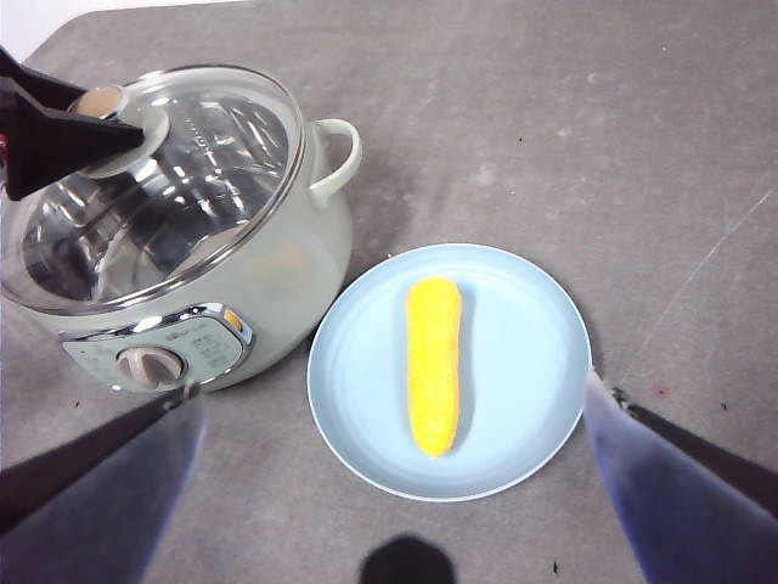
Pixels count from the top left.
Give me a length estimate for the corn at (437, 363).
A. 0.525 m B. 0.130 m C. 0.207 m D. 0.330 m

B. 0.130 m

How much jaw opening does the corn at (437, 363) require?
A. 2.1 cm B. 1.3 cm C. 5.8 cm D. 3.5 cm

D. 3.5 cm

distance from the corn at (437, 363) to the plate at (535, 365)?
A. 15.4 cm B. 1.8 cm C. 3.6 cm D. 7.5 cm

D. 7.5 cm

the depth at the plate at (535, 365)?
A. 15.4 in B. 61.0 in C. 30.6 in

A. 15.4 in

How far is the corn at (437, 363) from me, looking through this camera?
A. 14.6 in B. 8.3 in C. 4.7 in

A. 14.6 in

